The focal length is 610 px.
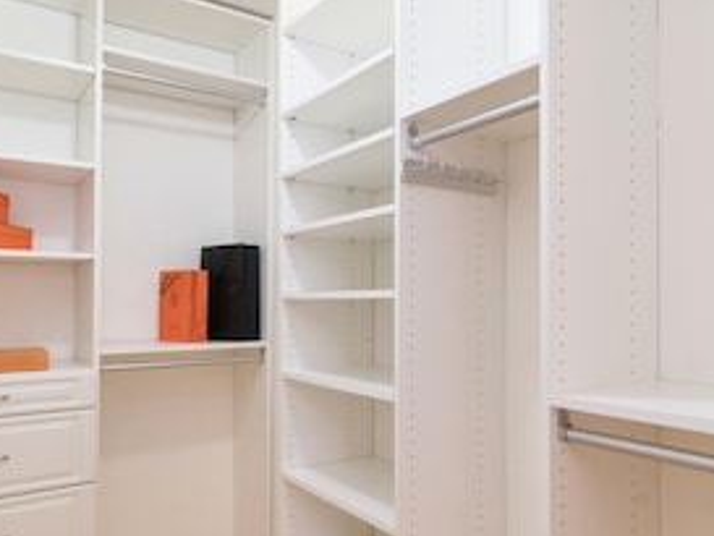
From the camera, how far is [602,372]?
44.1 inches

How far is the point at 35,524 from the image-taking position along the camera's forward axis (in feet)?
6.68

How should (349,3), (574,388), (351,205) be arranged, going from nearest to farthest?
1. (574,388)
2. (349,3)
3. (351,205)

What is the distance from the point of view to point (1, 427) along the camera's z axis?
2008 mm

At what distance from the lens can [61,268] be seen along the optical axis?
8.15 feet

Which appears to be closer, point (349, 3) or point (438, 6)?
point (438, 6)

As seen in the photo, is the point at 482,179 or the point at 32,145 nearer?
the point at 482,179

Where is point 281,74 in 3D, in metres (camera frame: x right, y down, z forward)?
(-0.24, -0.63, 2.09)

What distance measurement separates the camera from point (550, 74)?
1.05 meters

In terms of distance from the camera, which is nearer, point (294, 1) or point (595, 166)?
point (595, 166)

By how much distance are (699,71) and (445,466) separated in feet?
3.46

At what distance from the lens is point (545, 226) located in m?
1.04

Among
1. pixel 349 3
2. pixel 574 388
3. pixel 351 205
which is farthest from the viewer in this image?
pixel 351 205

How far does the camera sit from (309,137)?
2.15 metres

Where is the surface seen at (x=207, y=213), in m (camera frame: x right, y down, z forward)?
(-0.64, -0.23, 2.78)

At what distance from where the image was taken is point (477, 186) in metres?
1.60

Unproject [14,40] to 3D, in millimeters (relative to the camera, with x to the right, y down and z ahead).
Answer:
(-1267, -843, 2449)

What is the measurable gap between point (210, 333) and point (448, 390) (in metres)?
1.28

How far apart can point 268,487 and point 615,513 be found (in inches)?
64.9

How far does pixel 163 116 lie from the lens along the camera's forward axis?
2.70 m

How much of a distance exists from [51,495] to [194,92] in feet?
5.36

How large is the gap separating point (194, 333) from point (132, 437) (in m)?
0.53

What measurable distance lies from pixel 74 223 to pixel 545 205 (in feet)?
6.68
